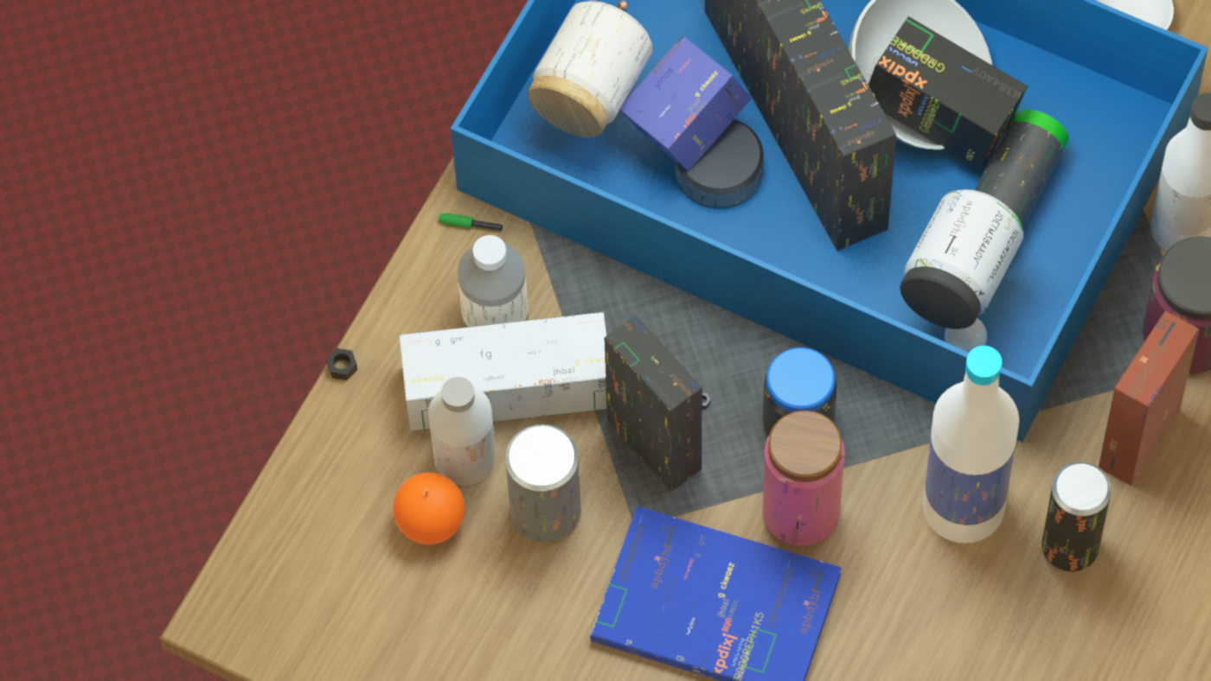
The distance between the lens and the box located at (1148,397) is twelve feet.
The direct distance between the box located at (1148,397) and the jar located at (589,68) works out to two feet.
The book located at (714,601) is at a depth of thirteen feet.
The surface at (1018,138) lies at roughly thirteen feet from the camera.
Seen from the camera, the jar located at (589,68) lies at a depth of thirteen feet.
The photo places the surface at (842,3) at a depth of fourteen feet.
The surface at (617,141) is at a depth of thirteen feet.
